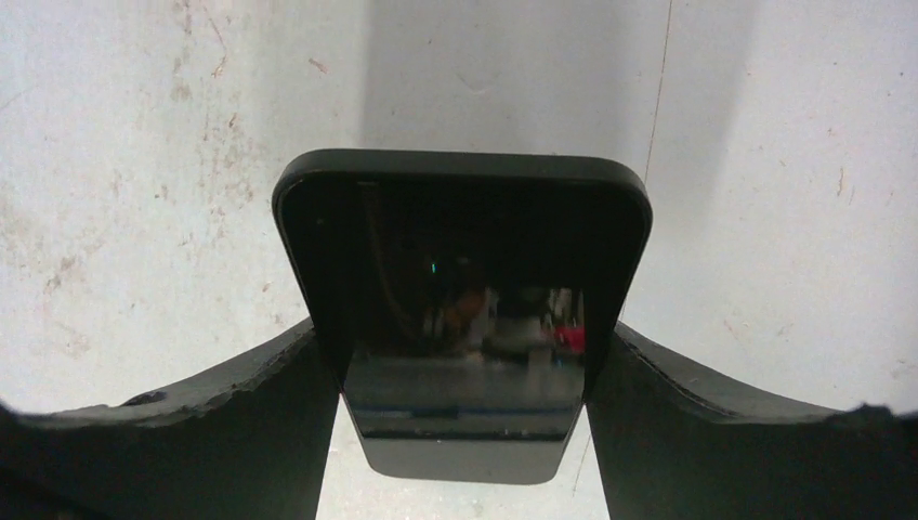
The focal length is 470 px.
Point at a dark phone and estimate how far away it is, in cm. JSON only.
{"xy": [463, 254], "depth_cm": 9.1}
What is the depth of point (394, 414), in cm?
13.2
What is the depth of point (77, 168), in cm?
17.5
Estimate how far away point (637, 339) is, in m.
0.111
